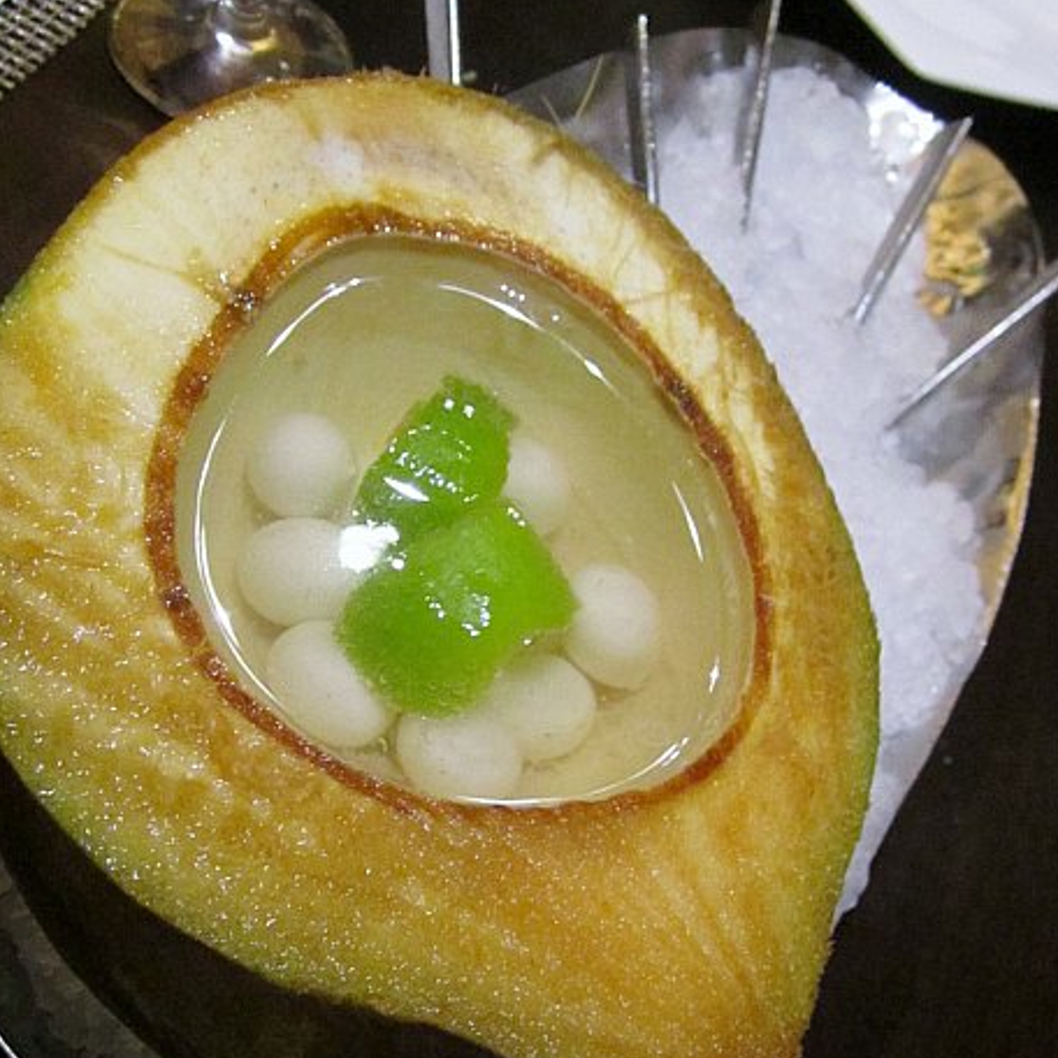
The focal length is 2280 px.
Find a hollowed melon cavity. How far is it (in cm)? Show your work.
Position in the image: (465, 525)
Endpoints: (247, 325), (706, 748)
Apparent span = sqrt((706 - 247)^2 + (748 - 325)^2) = 624 px
Real span ≈ 12.6 cm
Depth = focal length * real span / apparent span = 2280 * 12.6 / 624 = 46.0 cm
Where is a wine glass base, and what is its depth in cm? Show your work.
Position in the image: (219, 38)
Endpoints: (110, 38), (346, 40)
Apparent span = sqrt((346 - 110)^2 + (40 - 38)^2) = 236 px
Real span ≈ 6.5 cm
Depth = focal length * real span / apparent span = 2280 * 6.5 / 236 = 62.8 cm
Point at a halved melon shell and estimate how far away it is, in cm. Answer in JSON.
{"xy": [251, 808], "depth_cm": 38.7}
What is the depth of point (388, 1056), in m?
0.396
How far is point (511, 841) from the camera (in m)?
0.404
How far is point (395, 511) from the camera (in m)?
0.456
